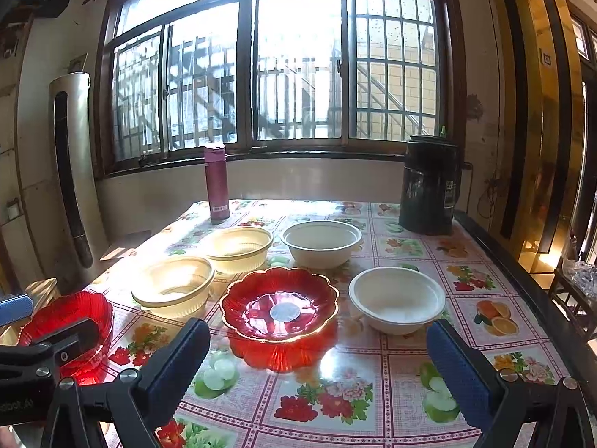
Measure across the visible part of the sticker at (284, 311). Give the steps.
Actual size ≈ 4.3 cm
Edges: (270, 311), (300, 311)
Size in pixels = 300 - 270 = 30 px
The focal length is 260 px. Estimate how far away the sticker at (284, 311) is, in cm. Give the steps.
Distance = focal length · actual size / size in pixels = 260 · 4.3 / 30 = 37.3 cm
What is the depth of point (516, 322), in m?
0.304
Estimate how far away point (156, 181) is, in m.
1.515
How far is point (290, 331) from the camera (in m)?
0.321
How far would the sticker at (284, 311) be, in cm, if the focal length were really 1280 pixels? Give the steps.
Distance = focal length · actual size / size in pixels = 1280 · 4.3 / 30 = 183.5 cm
